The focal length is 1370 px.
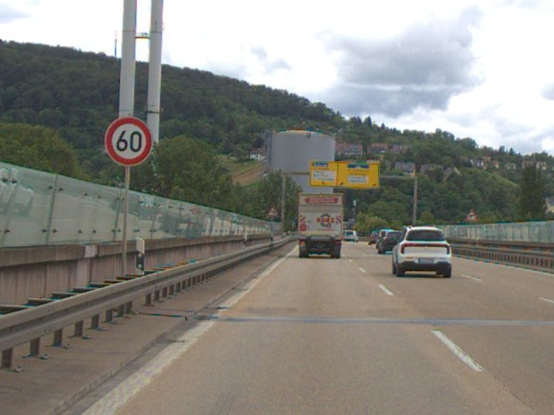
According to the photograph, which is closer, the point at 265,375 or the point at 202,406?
the point at 202,406

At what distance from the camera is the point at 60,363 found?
14.4 metres

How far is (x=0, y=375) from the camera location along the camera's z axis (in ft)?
43.1

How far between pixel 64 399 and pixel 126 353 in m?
4.32

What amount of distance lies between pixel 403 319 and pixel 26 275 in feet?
25.8

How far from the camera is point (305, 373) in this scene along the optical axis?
1488 cm

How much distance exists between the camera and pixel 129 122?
21595 millimetres

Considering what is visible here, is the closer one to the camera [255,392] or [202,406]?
[202,406]

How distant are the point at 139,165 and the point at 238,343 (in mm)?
4239

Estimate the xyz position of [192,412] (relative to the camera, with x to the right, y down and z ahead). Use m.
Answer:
(-0.72, 1.67, 11.66)

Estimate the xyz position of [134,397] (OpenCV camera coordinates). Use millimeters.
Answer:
(-1306, 1663, 12552)

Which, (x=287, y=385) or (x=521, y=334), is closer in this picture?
(x=287, y=385)

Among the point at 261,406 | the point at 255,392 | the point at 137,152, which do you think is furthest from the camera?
the point at 137,152

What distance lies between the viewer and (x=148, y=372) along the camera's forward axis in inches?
581

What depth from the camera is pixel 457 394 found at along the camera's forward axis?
13.1 m

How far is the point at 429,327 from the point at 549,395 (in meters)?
8.90

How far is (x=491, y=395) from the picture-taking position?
1291 cm

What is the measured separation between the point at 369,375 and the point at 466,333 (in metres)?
6.36

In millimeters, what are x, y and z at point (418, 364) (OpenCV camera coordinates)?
(1666, 1763, 15985)

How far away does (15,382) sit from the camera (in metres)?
12.7

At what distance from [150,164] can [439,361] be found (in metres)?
8.98

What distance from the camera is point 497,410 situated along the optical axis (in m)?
11.9

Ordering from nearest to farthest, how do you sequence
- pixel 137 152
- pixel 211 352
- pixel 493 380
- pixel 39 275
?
pixel 493 380 < pixel 211 352 < pixel 39 275 < pixel 137 152
